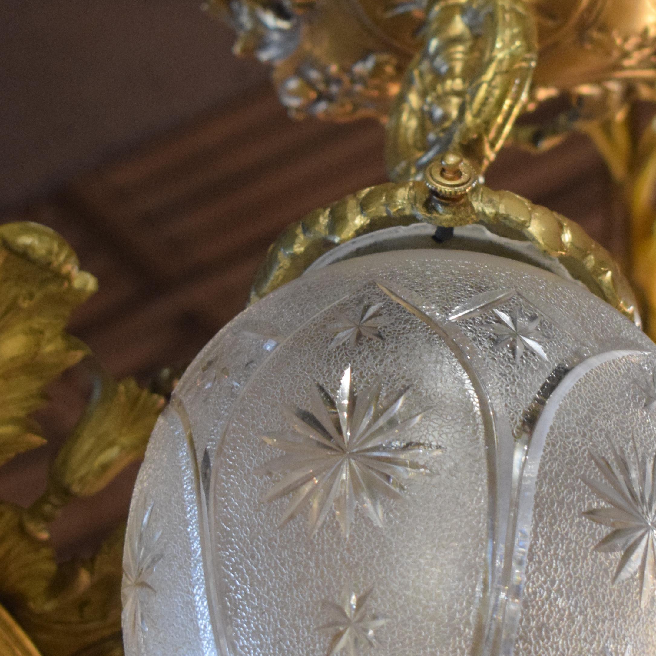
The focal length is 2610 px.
(1) Depth reading at the brass scrolled bracket @ (462,81)?
a. 74.8 centimeters b. 145.3 centimeters
Solution: a
(2) What's the straight distance from the frosted glass globe @ (429,610) over to the brass ring mount @ (444,225)?
a. 48.6 centimeters b. 25.0 centimeters c. 12.9 centimeters
Solution: c
(3) does the camera sit more than 90 centimeters from the frosted glass globe @ (429,610)
a. Yes b. No
Solution: b
(4) What's the 3D distance the spot at (269,445) to the brass scrolled bracket @ (462,81)?
a. 78.8 centimeters b. 16.7 centimeters c. 36.2 centimeters
Solution: b
(5) The brass ring mount @ (444,225) is less than 40 centimeters from camera, true?
a. No b. Yes
Solution: a
(6) In three-dimensional space, how far apart are the spot at (302,441) and the spot at (443,191)?
a. 10.1 centimeters b. 15.6 centimeters
Solution: a
